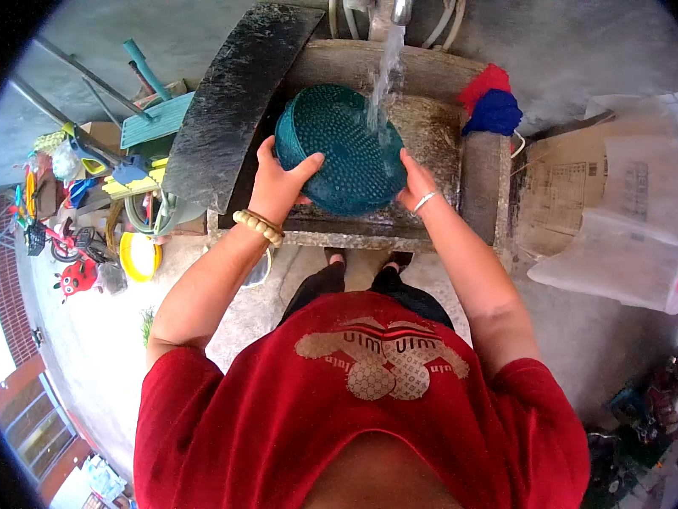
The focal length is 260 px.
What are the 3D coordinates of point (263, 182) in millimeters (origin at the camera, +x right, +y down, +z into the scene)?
(-93, -88, 299)

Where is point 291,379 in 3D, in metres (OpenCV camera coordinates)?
(-0.041, 0.102, 0.194)

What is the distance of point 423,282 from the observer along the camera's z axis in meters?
1.221

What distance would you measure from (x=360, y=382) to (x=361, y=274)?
103.4 cm

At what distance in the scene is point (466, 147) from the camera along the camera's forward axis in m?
0.594

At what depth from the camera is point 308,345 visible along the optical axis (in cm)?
23.8

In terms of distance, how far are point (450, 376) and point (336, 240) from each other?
13.15 inches

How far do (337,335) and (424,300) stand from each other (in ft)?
3.555

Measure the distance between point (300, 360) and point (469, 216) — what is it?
22.36 inches

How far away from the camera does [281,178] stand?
0.987 feet

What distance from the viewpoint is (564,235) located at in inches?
29.75

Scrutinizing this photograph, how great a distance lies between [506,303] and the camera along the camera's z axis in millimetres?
311

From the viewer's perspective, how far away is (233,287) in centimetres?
30.5

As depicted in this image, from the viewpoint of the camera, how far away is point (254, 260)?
1.022 ft

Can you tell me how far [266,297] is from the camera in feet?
4.290

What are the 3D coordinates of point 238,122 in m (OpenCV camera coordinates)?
(-0.204, -0.259, 0.440)
